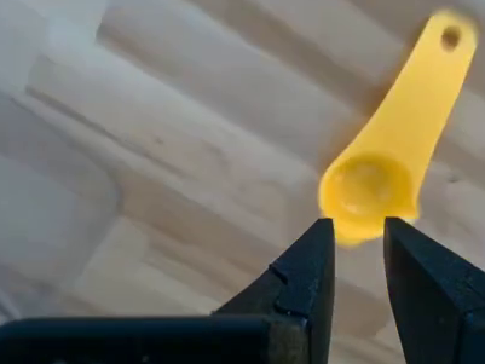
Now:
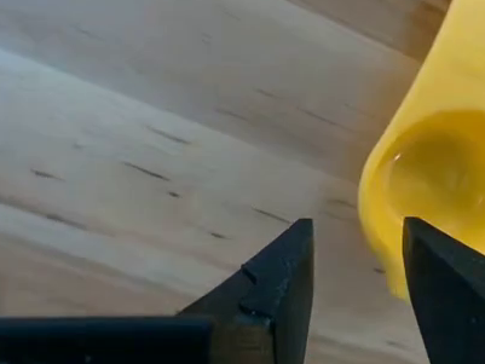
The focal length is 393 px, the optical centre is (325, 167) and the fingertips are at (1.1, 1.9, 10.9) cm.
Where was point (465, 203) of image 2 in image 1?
[378, 201]
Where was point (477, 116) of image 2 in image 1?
[389, 158]
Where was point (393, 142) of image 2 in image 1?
[342, 162]
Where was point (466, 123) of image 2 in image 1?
[383, 161]
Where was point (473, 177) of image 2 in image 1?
[384, 188]
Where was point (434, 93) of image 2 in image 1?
[370, 140]
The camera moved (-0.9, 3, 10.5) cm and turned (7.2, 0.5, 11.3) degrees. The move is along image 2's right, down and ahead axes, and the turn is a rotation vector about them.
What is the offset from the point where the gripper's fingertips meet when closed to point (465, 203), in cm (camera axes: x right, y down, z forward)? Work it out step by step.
In image 1: (378, 201)
Lens distortion: small
Corrected for the turn = (378, 201) rotated by (-7.2, -0.5, -11.3) degrees = (386, 240)
Disparity in x = 386 - 465 = -79 px
Pixels from centre = 386 - 325 = 61 px
Depth = (focal length * move right - pixels from centre * move ahead) / disparity = (393 * (-0.9) - 61 * 10.5) / (-79) = (-353.7 - 640.5) / (-79) = -994.2 / (-79) = 12.6 cm
Right of the camera = (x - centre x) * depth / focal length = (465 - 325) * 12.6 / 393 = 4.5 cm
Down from the camera = (y - centre y) * depth / focal length = (203 - 167) * 12.6 / 393 = 1.2 cm
Offset = (right, down, depth) - fingertips = (4.5, 1.2, 12.6) - (1.1, 1.9, 10.9) = (3.4, -0.7, 1.7) cm
If I closed now, would that point be between the fingertips? no
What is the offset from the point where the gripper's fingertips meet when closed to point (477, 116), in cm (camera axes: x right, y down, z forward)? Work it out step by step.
In image 1: (389, 158)
Lens distortion: small
Corrected for the turn = (389, 158) rotated by (-7.2, -0.5, -11.3) degrees = (388, 195)
Disparity in x = 388 - 477 = -89 px
Pixels from centre = 388 - 325 = 63 px
Depth = (focal length * move right - pixels from centre * move ahead) / disparity = (393 * (-0.9) - 63 * 10.5) / (-89) = (-353.7 - 661.5) / (-89) = -1015.2 / (-89) = 11.4 cm
Right of the camera = (x - centre x) * depth / focal length = (477 - 325) * 11.4 / 393 = 4.4 cm
Down from the camera = (y - centre y) * depth / focal length = (116 - 167) * 11.4 / 393 = -1.5 cm
Offset = (right, down, depth) - fingertips = (4.4, -1.5, 11.4) - (1.1, 1.9, 10.9) = (3.3, -3.4, 0.5) cm
If I closed now, would that point be between the fingertips? no
